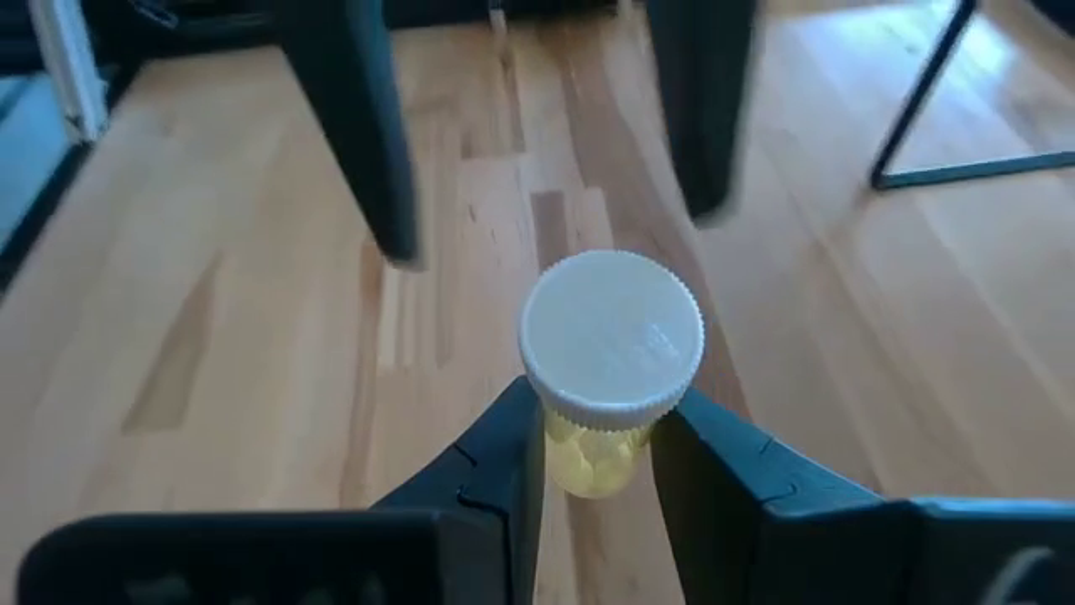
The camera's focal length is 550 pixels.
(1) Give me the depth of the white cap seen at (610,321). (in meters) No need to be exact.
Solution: 0.07 m.
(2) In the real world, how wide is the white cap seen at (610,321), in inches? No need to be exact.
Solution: 1 in.
